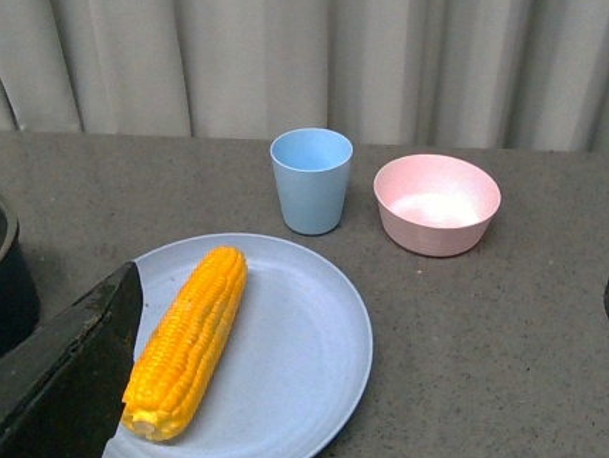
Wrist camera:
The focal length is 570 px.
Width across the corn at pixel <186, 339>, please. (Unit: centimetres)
4.8 centimetres
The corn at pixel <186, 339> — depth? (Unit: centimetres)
37.7 centimetres
